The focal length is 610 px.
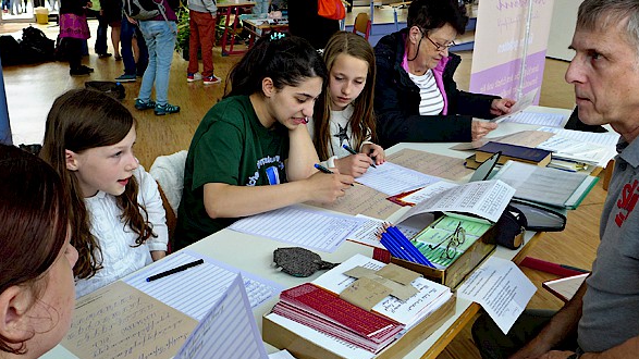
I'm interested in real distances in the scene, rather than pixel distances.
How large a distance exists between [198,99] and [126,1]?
4.05 ft

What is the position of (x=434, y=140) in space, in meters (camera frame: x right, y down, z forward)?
(0.49, -0.16, 2.57)

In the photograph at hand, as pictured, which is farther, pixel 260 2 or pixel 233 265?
pixel 260 2

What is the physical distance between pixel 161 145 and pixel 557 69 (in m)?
5.32

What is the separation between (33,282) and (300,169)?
1359 millimetres

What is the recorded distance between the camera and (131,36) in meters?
7.30

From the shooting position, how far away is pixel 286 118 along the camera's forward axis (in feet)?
6.38

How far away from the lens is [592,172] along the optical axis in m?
2.24

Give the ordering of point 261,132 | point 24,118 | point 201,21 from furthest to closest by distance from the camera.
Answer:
point 201,21 → point 24,118 → point 261,132

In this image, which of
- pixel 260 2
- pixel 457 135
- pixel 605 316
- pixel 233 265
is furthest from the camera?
pixel 260 2

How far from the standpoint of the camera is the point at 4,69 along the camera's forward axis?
8.59 meters

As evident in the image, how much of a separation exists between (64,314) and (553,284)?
213 centimetres

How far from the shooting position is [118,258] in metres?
1.61

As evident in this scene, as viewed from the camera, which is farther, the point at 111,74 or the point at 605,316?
the point at 111,74

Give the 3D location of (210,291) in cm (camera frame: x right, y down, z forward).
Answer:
(-24, 25, 135)

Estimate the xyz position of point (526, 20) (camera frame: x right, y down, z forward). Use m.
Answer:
(1.19, -0.92, 3.50)

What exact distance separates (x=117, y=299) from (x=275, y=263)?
364 millimetres

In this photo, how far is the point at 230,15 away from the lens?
9917 millimetres

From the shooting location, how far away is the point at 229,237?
5.32 feet

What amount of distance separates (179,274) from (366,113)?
130cm

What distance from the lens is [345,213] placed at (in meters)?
1.80

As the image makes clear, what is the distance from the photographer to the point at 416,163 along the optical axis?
2.31 meters

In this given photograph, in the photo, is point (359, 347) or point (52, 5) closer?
point (359, 347)
